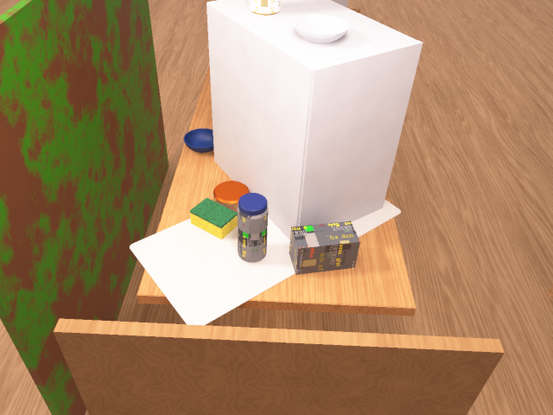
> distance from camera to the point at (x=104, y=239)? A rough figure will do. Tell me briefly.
Roughly 150 centimetres.
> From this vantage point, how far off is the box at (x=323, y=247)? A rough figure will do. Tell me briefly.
95 centimetres or so.
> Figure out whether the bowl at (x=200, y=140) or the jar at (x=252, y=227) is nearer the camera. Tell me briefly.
That would be the jar.
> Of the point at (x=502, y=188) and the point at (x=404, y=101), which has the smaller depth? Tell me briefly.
Pretty sure it's the point at (x=404, y=101).
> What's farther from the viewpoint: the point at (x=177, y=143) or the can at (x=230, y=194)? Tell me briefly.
Looks like the point at (x=177, y=143).
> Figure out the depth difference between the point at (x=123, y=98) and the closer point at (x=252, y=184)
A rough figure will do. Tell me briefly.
Roughly 49 centimetres.
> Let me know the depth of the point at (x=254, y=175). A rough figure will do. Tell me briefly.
It's 110 centimetres away.
